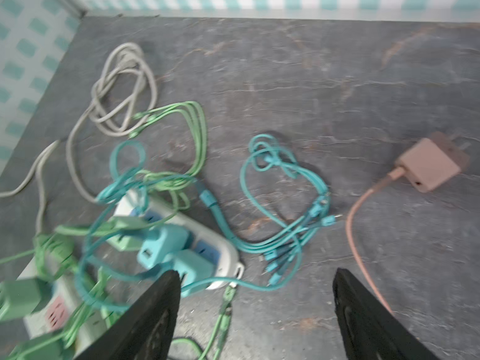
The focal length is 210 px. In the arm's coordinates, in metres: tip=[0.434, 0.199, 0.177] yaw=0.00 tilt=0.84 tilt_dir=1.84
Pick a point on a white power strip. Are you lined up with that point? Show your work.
White power strip: pixel (46, 320)
Going straight down, the gripper lands at: (294, 259)
Error right in the picture ≈ -0.342 m
Error up in the picture ≈ -0.076 m
Picture right, in the arm's axes = (cos(yaw), sin(yaw)) = (cos(0.00), sin(0.00)) = (1.000, 0.000)
Picture up, in the arm's axes = (-sin(yaw), cos(yaw)) = (0.000, 1.000)
Move = error right × picture right + error up × picture up = -0.342 × (1.000, 0.000) + (-0.076) × (0.000, 1.000) = (-0.342, -0.076) m
Goal = tip + move = (0.434, 0.199) + (-0.342, -0.076) = (0.092, 0.123) m
Distance to move = √((-0.342)² + (-0.076)²) = 0.350 m
Lined up (within 0.02 m)? 0.350 ≥ 0.02, so no
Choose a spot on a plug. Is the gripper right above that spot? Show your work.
Plug: pixel (434, 160)
Going straight down, the gripper lands at: (294, 259)
Error right in the picture ≈ 0.146 m
Error up in the picture ≈ 0.087 m
Picture right, in the arm's axes = (cos(yaw), sin(yaw)) = (cos(0.00), sin(0.00)) = (1.000, 0.000)
Picture up, in the arm's axes = (-sin(yaw), cos(yaw)) = (0.000, 1.000)
Move = error right × picture right + error up × picture up = 0.146 × (1.000, 0.000) + 0.087 × (0.000, 1.000) = (0.146, 0.087) m
Goal = tip + move = (0.434, 0.199) + (0.146, 0.087) = (0.580, 0.286) m
Distance to move = √(0.146² + 0.087²) = 0.170 m
Lined up (within 0.02 m)? 0.170 ≥ 0.02, so no
